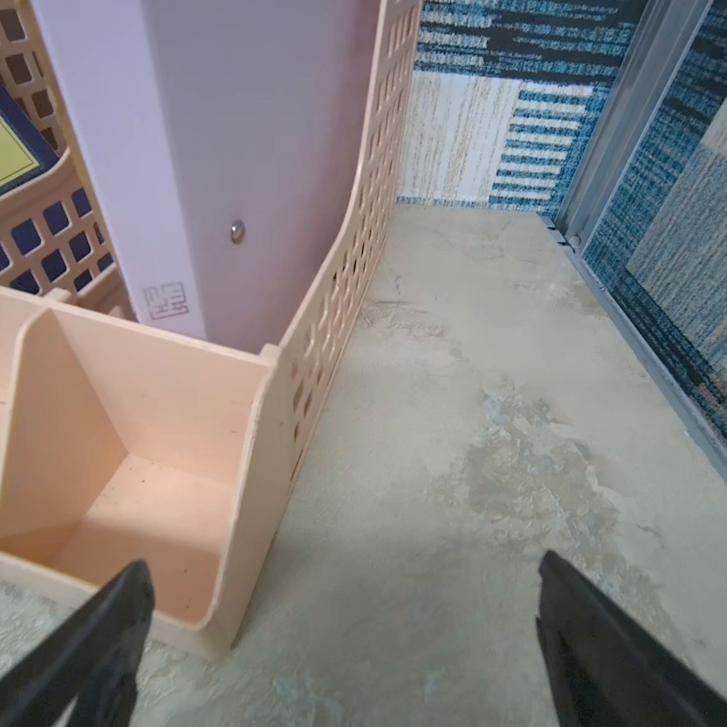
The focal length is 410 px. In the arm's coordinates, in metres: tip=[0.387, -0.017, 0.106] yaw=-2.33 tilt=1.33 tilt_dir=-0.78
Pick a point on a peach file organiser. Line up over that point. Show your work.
Peach file organiser: pixel (123, 402)
Spot straight below the gripper: (325, 699)
Gap right in the picture ~ -0.090 m
Gap up in the picture ~ 0.076 m
Picture right, in the arm's axes = (cos(yaw), sin(yaw)) = (cos(-2.33), sin(-2.33)) = (-0.688, -0.725)
Picture up, in the arm's axes = (-sin(yaw), cos(yaw)) = (0.725, -0.688)
Move = gap right * picture right + gap up * picture up = -0.090 * (-0.688, -0.725) + 0.076 * (0.725, -0.688) = (0.117, 0.013) m
Goal = tip + move = (0.387, -0.017) + (0.117, 0.013) = (0.504, -0.004) m
Distance to move = sqrt(0.117**2 + 0.013**2) = 0.118 m
Lined up before the move (within 0.02 m)? 0.118 >= 0.02, so no
